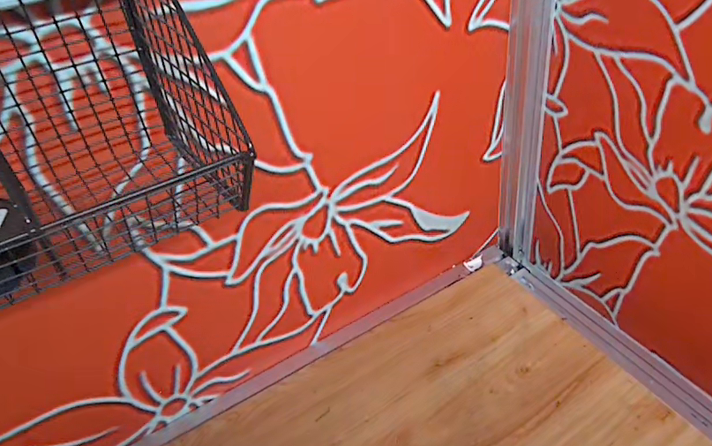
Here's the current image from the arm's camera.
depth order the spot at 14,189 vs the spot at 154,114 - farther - the spot at 154,114
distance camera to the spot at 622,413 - 543 mm
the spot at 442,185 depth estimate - 705 mm
